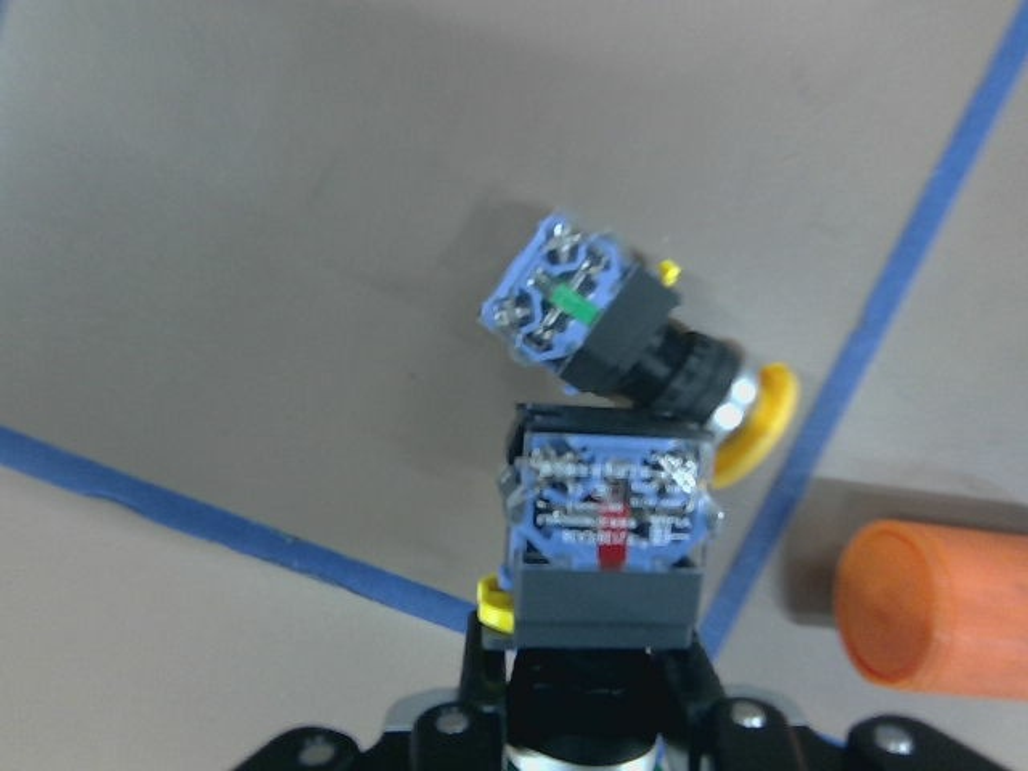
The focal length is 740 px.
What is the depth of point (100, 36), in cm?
17.6
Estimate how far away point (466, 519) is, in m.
0.208
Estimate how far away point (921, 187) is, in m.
0.206
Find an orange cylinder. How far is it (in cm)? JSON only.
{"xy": [929, 595], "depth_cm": 19.5}
